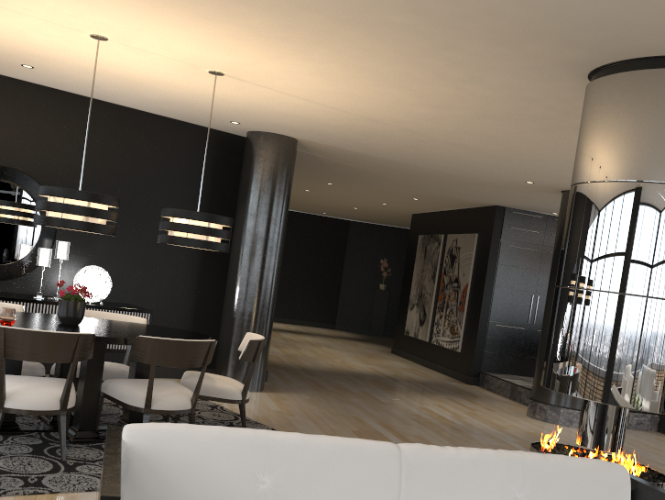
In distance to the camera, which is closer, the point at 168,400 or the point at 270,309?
the point at 168,400

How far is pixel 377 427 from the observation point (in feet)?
24.5

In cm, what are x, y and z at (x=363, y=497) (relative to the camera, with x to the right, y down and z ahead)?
(11, 86, 274)

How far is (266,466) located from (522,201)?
29.9 ft

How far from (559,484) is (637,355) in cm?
144

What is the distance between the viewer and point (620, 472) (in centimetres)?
306

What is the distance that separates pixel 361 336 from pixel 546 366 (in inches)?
571

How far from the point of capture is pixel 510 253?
480 inches

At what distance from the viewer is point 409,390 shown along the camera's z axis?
34.4 ft

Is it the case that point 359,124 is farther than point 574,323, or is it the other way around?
point 359,124

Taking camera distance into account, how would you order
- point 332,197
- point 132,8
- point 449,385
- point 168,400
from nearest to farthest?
point 132,8 → point 168,400 → point 449,385 → point 332,197

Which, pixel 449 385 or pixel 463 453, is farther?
pixel 449 385

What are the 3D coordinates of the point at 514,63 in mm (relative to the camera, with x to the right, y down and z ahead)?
(1066, -1083, 4804)

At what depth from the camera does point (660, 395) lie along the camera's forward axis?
4103 millimetres

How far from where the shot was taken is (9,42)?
628 cm

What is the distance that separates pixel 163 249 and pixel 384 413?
9.52ft

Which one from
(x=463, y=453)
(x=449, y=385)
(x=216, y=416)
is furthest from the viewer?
(x=449, y=385)

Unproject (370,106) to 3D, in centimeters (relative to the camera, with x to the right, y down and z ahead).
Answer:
(31, -114, 659)

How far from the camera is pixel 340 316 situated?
2004 centimetres

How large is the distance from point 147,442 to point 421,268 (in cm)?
1231

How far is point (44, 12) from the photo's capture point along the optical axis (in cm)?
528

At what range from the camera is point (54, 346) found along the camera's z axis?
15.8ft

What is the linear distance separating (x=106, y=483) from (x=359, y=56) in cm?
365
